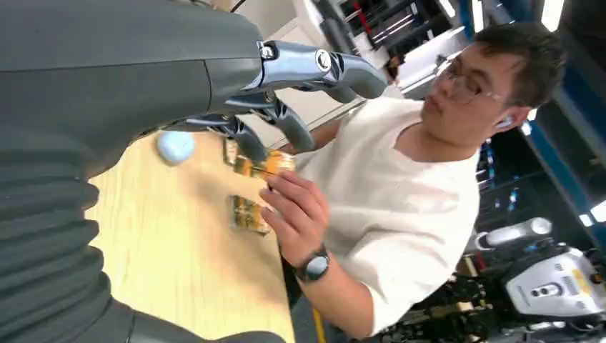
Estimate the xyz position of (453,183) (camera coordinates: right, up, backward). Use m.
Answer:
(0.257, -0.016, -0.525)

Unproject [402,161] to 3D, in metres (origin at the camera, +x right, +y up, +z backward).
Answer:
(0.181, 0.023, -0.556)

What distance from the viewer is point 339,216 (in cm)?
58.3

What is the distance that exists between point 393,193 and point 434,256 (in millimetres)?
123

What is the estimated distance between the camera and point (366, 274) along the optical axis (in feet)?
1.62

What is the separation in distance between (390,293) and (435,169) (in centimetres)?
22.1

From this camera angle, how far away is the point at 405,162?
554 millimetres

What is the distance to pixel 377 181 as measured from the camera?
571mm

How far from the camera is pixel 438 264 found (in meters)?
0.51

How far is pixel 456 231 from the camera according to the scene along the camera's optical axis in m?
0.51

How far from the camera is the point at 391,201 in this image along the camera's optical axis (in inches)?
21.52

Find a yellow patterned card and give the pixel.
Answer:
(265, 164)

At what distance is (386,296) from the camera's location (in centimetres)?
47.9

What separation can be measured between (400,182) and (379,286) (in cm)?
18.1
